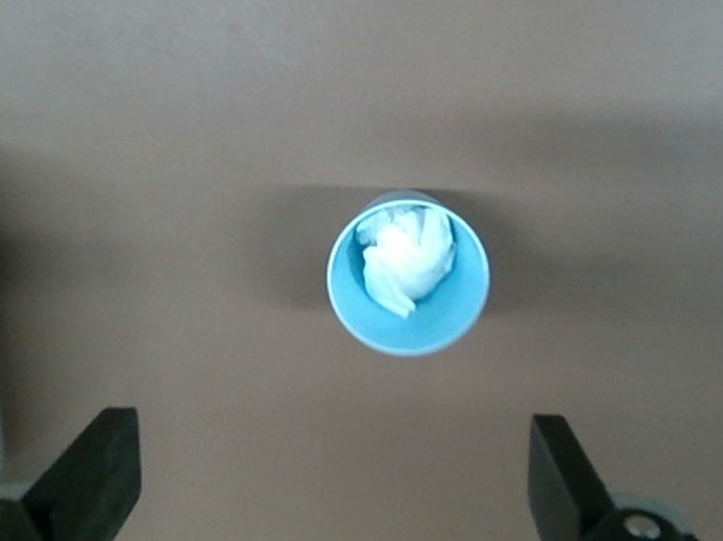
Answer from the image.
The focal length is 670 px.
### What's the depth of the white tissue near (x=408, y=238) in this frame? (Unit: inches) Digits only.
13.8

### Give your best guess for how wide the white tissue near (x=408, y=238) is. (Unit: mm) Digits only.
49

